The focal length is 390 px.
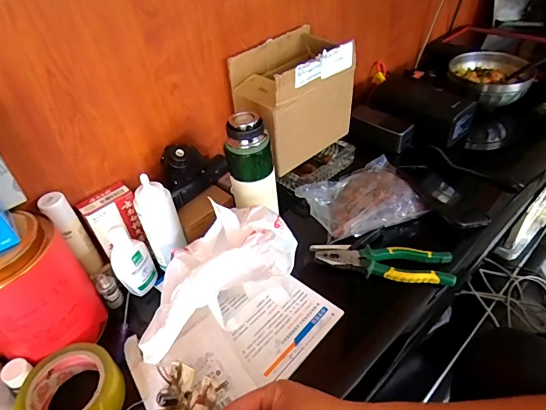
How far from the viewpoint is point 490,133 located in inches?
33.77

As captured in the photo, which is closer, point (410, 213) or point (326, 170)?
point (410, 213)

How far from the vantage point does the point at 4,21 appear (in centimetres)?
41.1

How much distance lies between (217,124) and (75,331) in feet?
1.249

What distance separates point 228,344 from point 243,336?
0.023 meters

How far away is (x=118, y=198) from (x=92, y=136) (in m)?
0.092

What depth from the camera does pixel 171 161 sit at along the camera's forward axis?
0.562 metres

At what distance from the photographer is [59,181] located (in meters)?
0.517

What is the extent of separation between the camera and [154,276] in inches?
22.62

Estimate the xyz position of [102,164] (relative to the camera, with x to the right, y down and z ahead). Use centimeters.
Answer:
(-24.3, -5.7, 55.2)

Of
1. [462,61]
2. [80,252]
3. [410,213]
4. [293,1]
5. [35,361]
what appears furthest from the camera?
[462,61]

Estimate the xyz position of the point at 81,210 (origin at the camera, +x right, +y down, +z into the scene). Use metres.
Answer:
(-0.266, 0.007, 0.538)

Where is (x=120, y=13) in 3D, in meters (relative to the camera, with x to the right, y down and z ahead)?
(-0.192, -0.241, 0.488)

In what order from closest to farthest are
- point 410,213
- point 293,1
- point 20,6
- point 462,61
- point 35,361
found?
1. point 20,6
2. point 35,361
3. point 410,213
4. point 293,1
5. point 462,61

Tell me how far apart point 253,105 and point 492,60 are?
62.1 cm

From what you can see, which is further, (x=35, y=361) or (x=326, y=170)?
(x=326, y=170)

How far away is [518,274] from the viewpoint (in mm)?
920

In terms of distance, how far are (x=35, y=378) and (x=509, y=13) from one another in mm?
1352

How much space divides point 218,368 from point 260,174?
0.254m

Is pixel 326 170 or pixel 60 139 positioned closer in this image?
pixel 60 139

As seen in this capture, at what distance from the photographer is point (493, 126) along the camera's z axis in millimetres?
865

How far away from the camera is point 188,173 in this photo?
576 mm

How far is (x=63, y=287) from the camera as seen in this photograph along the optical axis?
45.4cm
